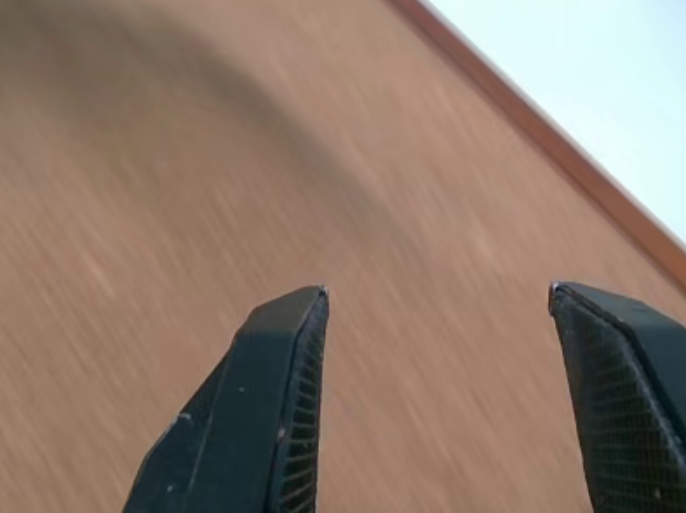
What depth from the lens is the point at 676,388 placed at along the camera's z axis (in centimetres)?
6.6

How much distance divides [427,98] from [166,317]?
15.8cm

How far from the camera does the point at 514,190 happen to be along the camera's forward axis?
11.00 inches

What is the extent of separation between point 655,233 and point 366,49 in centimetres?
15.3

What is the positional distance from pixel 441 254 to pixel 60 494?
0.14m

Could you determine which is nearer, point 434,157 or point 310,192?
point 310,192

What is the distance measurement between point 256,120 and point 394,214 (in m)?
0.07

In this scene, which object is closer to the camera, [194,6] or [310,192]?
[310,192]

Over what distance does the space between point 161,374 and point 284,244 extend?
6.3 cm

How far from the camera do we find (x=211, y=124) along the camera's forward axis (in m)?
0.27

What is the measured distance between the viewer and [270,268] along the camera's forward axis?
23.3 cm

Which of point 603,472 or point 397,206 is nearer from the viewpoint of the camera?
point 603,472

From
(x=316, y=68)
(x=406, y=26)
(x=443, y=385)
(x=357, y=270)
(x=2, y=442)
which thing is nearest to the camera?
(x=2, y=442)

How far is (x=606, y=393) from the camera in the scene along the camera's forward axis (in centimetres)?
7.8

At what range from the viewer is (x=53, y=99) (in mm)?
258

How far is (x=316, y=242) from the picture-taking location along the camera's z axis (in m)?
0.24

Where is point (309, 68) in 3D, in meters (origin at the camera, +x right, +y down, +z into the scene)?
(-0.015, -0.083, 0.299)

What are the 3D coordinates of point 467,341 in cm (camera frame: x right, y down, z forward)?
(4.2, 2.9, 23.0)

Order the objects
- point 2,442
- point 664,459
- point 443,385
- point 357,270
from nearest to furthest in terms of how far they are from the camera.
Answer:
point 664,459 → point 2,442 → point 443,385 → point 357,270

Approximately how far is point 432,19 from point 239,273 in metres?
0.18

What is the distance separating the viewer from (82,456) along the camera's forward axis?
18.4cm

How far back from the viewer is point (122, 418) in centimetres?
19.3

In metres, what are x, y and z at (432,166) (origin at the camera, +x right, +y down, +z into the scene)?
(0.037, -0.037, 0.278)
